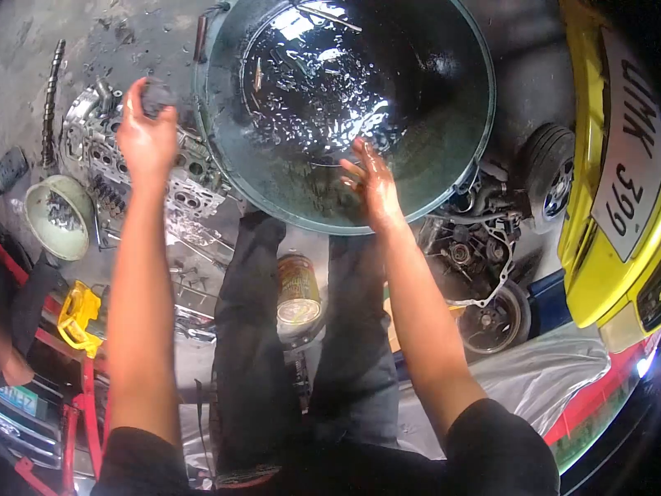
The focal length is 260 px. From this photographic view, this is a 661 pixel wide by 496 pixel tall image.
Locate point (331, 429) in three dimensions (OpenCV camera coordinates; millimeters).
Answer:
(13, 333, 382)

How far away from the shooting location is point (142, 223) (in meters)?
0.21

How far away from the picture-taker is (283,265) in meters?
0.91

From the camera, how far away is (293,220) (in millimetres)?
489

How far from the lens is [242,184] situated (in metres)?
0.42

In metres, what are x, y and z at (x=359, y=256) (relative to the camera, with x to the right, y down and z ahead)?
(0.072, 0.022, 0.631)

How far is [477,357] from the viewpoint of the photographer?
3.691ft

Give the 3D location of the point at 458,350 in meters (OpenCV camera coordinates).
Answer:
(0.175, 0.132, 0.289)

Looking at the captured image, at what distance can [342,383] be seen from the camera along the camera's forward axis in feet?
1.39

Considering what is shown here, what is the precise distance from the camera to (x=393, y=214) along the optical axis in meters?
0.35

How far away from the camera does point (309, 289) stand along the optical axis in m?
0.83

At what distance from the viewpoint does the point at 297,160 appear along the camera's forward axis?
2.080 feet
